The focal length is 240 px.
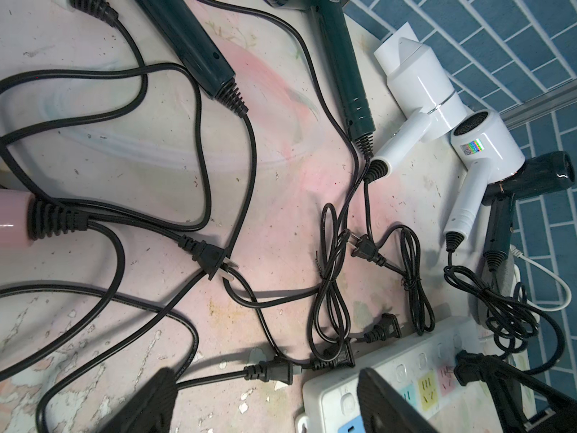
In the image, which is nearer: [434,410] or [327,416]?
[327,416]

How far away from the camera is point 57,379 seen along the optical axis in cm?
13.7

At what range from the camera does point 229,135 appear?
0.792 feet

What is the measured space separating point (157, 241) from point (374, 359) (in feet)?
0.808

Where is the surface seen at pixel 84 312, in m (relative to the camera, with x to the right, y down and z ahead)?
(-0.141, 0.062, 0.151)

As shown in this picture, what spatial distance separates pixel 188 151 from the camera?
0.215 meters

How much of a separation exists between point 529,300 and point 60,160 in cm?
83.2

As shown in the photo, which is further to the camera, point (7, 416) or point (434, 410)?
point (434, 410)

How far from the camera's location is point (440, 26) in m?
0.438

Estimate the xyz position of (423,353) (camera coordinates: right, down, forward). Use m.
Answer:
(0.158, 0.152, 0.293)

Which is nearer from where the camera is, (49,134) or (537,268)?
(49,134)

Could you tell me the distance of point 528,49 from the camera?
1.586 ft

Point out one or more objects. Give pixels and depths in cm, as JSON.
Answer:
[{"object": "loose plug", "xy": [272, 371], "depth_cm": 19.6}]

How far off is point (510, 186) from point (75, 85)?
25.14 inches

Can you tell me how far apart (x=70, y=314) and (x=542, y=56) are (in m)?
0.767

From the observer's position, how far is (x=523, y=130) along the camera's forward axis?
633 mm

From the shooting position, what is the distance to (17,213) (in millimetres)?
124

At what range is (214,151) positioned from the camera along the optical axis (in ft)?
0.752
